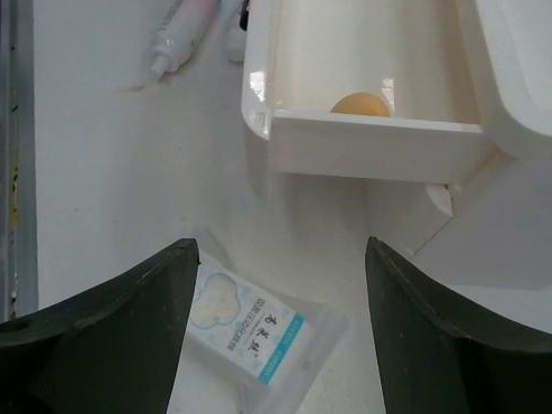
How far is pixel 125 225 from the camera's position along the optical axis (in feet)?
1.418

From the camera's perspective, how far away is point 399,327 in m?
0.102

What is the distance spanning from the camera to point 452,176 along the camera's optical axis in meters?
0.277

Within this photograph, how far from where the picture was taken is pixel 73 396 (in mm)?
73

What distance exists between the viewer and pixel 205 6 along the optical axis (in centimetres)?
51.7

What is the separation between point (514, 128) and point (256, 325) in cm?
24.2

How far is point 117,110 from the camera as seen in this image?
0.488 metres

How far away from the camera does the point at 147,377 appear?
10.6 cm

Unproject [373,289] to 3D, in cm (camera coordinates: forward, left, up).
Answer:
(13.5, -3.0, -2.6)

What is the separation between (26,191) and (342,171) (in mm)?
331

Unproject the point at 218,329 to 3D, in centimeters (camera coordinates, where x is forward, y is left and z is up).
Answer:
(35.8, 4.6, -9.9)

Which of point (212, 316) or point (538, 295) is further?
point (538, 295)

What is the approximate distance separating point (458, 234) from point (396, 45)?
0.508 ft

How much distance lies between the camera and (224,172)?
46.4 cm

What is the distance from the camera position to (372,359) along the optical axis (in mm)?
394

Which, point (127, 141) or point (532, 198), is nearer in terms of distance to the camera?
point (532, 198)

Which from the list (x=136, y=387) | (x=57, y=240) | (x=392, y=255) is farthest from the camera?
(x=57, y=240)

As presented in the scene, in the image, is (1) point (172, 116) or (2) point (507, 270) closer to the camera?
(2) point (507, 270)

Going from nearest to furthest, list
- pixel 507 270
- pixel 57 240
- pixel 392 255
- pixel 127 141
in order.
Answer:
pixel 392 255 < pixel 507 270 < pixel 57 240 < pixel 127 141

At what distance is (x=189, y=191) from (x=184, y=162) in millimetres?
35

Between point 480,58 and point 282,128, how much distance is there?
0.375 feet

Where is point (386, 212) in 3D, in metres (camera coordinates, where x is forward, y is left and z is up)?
(0.389, -0.100, -0.004)

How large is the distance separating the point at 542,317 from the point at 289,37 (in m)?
0.360
